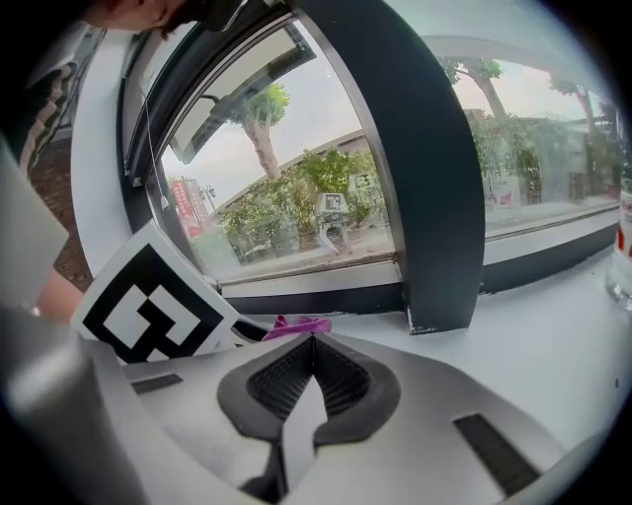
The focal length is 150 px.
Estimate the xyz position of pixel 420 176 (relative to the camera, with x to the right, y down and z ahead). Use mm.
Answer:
(78, -61, 91)

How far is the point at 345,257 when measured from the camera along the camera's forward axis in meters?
0.289

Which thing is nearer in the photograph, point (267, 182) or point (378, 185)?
point (378, 185)

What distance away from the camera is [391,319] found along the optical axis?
18.8cm

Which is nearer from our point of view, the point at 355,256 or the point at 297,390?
the point at 297,390

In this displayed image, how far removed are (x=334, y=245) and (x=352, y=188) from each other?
0.357 feet

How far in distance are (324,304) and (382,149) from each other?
21.5cm

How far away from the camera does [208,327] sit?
60 millimetres

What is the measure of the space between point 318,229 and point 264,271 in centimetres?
19.4

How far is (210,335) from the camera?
0.197 ft

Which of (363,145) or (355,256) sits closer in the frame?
(363,145)

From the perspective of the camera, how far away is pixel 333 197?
255 millimetres

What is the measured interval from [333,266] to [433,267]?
195mm

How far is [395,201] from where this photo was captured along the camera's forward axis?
0.372ft

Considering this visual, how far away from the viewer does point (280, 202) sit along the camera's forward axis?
0.296 meters

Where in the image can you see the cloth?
[296,326]

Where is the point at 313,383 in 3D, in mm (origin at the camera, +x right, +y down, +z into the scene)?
(-3, 149, 147)

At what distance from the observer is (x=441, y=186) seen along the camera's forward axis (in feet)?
0.287
